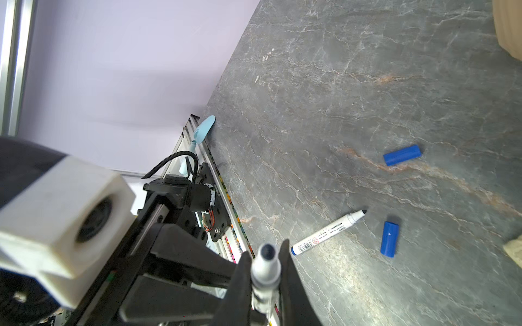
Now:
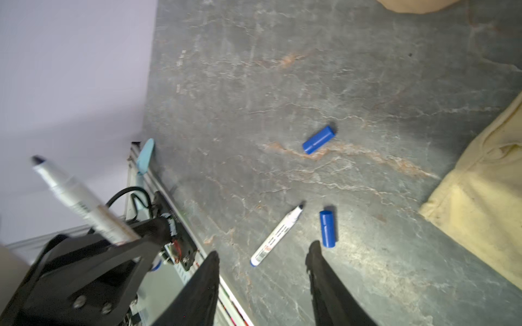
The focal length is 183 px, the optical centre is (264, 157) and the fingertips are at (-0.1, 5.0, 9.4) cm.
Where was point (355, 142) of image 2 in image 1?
[441, 167]
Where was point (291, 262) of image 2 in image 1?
[336, 261]
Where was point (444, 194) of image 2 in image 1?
out of view
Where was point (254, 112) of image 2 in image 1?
[334, 116]
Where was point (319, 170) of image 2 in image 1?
[393, 183]
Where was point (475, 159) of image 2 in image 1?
out of view
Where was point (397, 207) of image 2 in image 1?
[475, 237]
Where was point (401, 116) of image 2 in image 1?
[503, 154]
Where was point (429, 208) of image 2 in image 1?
[519, 245]
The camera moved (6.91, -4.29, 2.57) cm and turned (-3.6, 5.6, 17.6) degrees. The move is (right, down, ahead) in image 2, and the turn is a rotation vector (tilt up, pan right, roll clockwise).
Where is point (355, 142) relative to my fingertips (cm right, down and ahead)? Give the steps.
Same point in image 1: (441, 167)
Lens distortion: small
Without the rotation = (441, 167) rotated by (3.6, -5.6, -17.6) degrees = (404, 108)
Disparity in x = 404 - 355 = 49 px
Pixels from centre = 404 - 264 = 140 px
Depth = (focal length · move right - pixels from centre · move ahead) / disparity = (183 · 6.91 - 140 · 2.57) / 49 = (1264.53 - 359.8) / 49 = 904.73 / 49 = 18.5 cm
Right of the camera = (x - centre x) · depth / focal length = (355 - 264) · 18.5 / 183 = 9.2 cm
Down from the camera = (y - centre y) · depth / focal length = (142 - 157) · 18.5 / 183 = -1.5 cm
From the fingertips = (right, down, depth) - fingertips = (9.2, -1.5, 18.5) - (-0.1, 5.0, 9.4) = (9.3, -6.5, 9.1) cm
Between the fingers? no
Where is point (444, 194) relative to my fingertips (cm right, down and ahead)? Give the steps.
Same point in image 1: out of view, so can't triangulate
Depth ≈ 13.6 cm
Right of the camera = (x - centre x) · depth / focal length = (444 - 264) · 13.6 / 183 = 13.4 cm
Down from the camera = (y - centre y) · depth / focal length = (194 - 157) · 13.6 / 183 = 2.7 cm
From the fingertips = (right, down, depth) - fingertips = (13.4, 2.7, 13.6) - (-0.1, 5.0, 9.4) = (13.5, -2.3, 4.2) cm
Between the fingers? no
